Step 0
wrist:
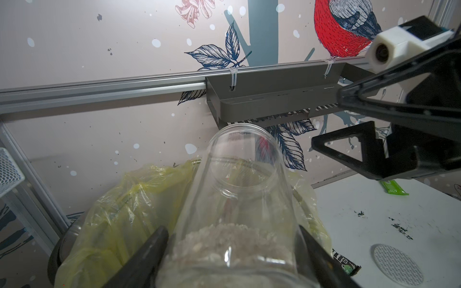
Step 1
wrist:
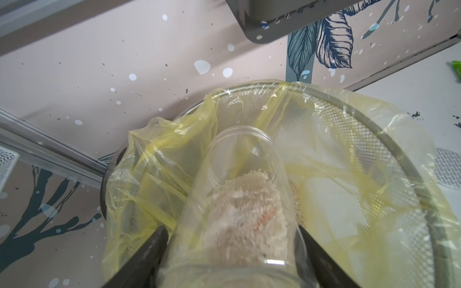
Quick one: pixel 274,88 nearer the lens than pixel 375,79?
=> yes
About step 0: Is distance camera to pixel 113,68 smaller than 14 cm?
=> no
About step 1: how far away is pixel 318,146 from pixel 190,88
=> 28.4 cm
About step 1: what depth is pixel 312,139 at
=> 20.4 cm
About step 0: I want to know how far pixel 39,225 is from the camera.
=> 36.1 cm
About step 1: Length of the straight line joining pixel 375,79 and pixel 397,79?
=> 5.2 cm
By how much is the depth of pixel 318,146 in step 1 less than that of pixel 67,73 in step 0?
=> 11.3 cm
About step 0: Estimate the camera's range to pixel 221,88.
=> 37.3 cm
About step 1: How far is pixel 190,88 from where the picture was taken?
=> 36.6 cm
